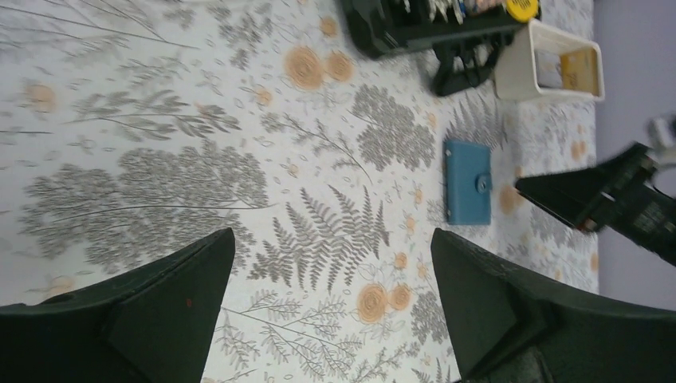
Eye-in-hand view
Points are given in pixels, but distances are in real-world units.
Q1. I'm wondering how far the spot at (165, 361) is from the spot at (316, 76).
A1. A string stretched from the spot at (316, 76) to the spot at (165, 361) would measure 27.9 cm.

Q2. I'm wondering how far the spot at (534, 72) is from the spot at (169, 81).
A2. A string stretched from the spot at (169, 81) to the spot at (534, 72) would measure 43.7 cm.

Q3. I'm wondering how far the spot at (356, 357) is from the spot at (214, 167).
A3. A string stretched from the spot at (214, 167) to the spot at (356, 357) would measure 22.5 cm.

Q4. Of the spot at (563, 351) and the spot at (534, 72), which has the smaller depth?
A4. Looking at the spot at (563, 351) and the spot at (534, 72), what sits nearer the lens is the spot at (563, 351).

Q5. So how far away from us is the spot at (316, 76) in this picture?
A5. Measured from the camera, the spot at (316, 76) is 32.0 cm away.

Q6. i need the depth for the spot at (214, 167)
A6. The range from the camera to the spot at (214, 167) is 26.3 cm.

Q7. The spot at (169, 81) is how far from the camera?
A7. The image puts the spot at (169, 81) at a depth of 24.6 cm.

